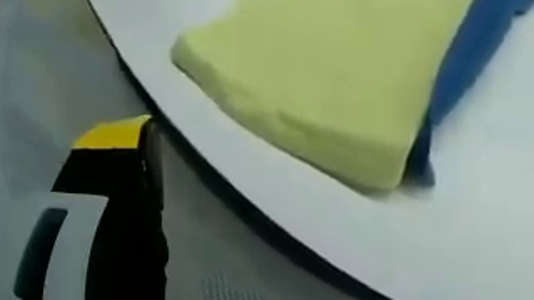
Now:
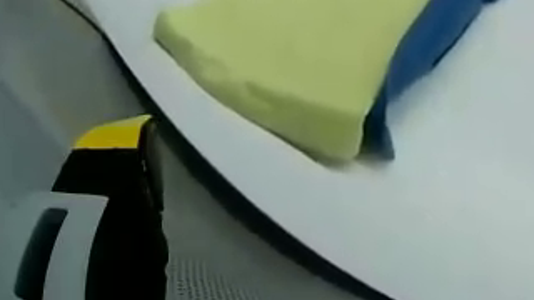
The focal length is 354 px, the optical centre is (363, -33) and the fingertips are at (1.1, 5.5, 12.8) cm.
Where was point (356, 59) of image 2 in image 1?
[391, 80]
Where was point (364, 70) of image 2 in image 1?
[401, 93]
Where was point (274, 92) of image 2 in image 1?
[307, 120]
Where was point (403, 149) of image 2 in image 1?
[444, 175]
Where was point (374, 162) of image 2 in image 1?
[415, 189]
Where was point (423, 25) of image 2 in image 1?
[458, 43]
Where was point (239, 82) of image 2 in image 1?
[269, 110]
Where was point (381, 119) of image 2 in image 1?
[425, 147]
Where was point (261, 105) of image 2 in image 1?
[294, 134]
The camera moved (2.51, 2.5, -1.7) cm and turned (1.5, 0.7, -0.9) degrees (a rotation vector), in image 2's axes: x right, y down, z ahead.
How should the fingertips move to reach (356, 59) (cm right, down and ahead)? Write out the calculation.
Match in image 1: (391, 80)
Lens distortion: too large to triangulate
Depth ≈ 30.7 cm
Right of the camera ≈ -0.6 cm
Down from the camera ≈ 8.2 cm
From the fingertips = (right, down, depth) - fingertips = (-0.6, 8.2, 30.7) - (1.1, 5.5, 12.8) = (-1.7, 2.7, 17.9) cm
Between the fingers? no
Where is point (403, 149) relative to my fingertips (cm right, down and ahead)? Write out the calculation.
Match in image 1: (444, 175)
Lens distortion: too large to triangulate
Depth ≈ 24.5 cm
Right of the camera ≈ 3.1 cm
Down from the camera ≈ 14.0 cm
From the fingertips = (right, down, depth) - fingertips = (3.1, 14.0, 24.5) - (1.1, 5.5, 12.8) = (2.0, 8.5, 11.7) cm
Between the fingers? no
